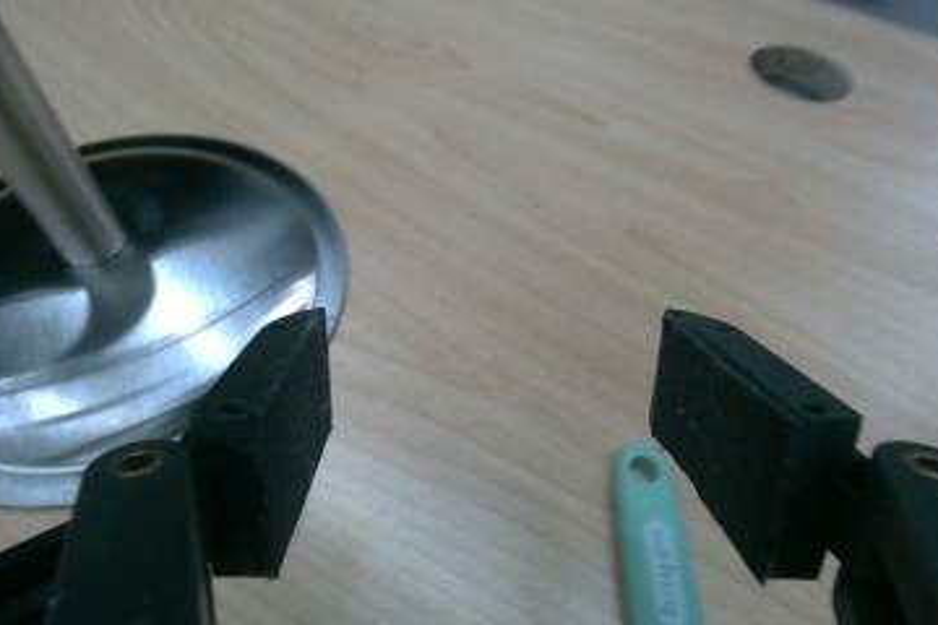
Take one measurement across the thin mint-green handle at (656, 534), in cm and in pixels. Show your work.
True size ≈ 1.8 cm
Endpoints: (613, 542), (685, 529)
Apparent size = √((685 − 613)² + (542 − 529)²) = 73 px
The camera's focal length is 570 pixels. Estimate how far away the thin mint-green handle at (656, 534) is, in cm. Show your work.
Distance from the camera = focal length × true size / apparent size = 570 × 1.8 / 73 = 14.1 cm
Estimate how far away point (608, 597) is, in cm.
14.0
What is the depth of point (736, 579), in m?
0.14
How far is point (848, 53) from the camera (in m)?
0.30
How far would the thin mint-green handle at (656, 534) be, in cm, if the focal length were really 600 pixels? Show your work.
Distance from the camera = focal length × true size / apparent size = 600 × 1.8 / 73 = 14.8 cm
